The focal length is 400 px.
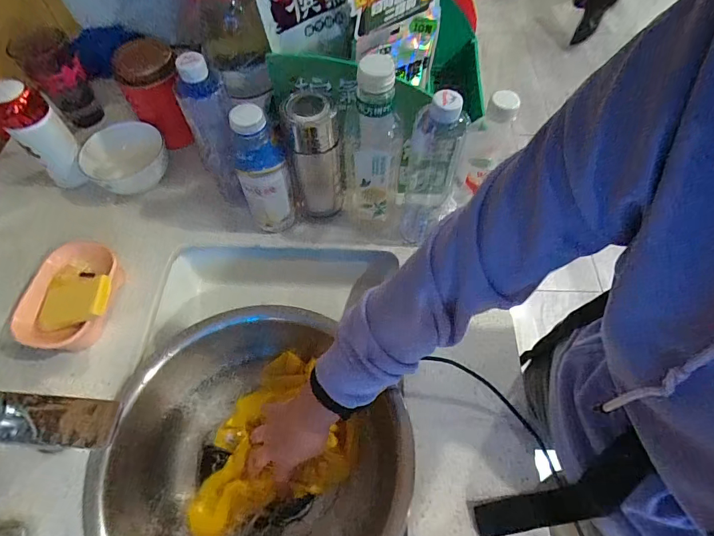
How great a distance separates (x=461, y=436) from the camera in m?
0.47

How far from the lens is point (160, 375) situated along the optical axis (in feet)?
1.83

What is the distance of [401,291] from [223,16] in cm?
37.8

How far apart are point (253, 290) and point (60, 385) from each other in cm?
28.6

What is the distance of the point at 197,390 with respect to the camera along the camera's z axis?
57.4cm

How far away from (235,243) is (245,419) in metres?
0.25

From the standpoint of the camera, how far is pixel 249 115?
462 millimetres

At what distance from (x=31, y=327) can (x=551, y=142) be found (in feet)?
1.94

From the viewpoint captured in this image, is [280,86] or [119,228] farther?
[119,228]

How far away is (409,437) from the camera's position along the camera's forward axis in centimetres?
47.0

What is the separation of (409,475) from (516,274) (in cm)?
28.2

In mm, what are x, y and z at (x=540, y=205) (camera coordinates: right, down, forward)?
(115, -39, 252)

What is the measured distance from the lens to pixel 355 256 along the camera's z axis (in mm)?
616

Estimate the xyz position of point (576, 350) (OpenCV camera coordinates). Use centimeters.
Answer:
(21.6, 8.1, 39.6)

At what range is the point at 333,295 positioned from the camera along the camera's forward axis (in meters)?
0.70

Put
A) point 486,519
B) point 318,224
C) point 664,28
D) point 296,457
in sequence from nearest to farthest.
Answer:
point 664,28
point 486,519
point 296,457
point 318,224

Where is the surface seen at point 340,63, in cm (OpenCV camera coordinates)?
(-1.9, -23.5, 46.5)

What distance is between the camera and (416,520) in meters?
0.43

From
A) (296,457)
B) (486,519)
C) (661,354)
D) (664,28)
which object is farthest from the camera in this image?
(296,457)

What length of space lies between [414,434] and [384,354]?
15.3 centimetres

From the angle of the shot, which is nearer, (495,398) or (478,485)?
(478,485)

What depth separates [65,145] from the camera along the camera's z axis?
1.973 feet

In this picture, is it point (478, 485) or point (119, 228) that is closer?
point (478, 485)
